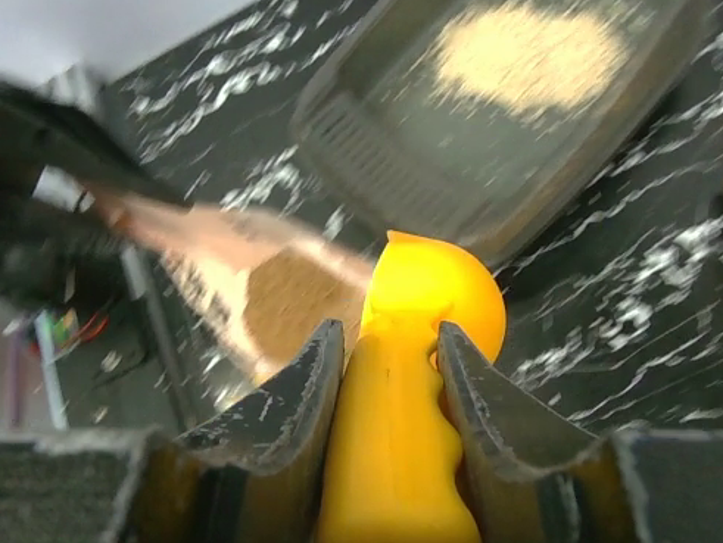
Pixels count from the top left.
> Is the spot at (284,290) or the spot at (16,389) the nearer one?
spot at (284,290)
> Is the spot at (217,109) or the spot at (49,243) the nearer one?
spot at (49,243)
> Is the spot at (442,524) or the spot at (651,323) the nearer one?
spot at (442,524)
